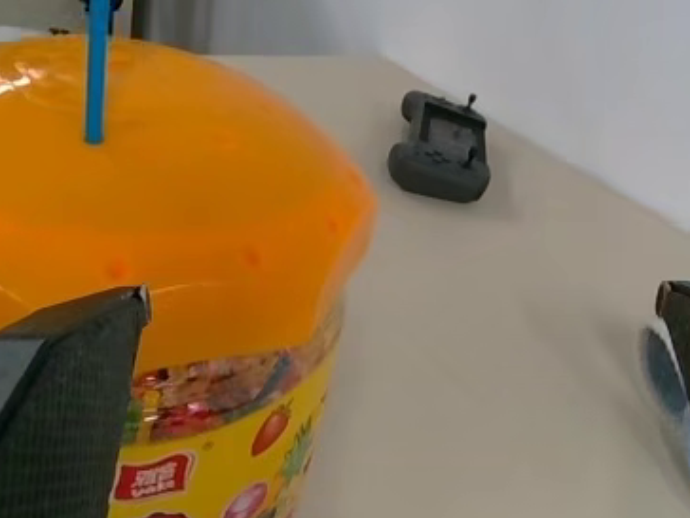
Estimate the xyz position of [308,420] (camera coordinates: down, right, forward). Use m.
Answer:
(0.043, -0.010, 0.198)

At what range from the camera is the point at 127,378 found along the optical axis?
0.316 ft

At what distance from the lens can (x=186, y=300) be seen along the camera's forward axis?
14.9cm

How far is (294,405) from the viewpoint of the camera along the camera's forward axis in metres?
0.184

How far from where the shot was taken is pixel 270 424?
176mm

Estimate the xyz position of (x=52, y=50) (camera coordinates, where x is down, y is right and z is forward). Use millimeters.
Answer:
(-52, -72, 185)

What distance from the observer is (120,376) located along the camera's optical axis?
3.68 inches

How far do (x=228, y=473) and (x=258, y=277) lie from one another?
0.163 ft

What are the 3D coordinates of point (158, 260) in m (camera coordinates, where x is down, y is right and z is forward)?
(0.000, -0.037, 0.147)

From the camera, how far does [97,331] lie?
8.6 centimetres

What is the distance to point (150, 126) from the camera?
16.7cm

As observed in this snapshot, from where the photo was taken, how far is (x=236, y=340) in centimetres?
15.7

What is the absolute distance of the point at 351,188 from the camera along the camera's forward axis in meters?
0.202
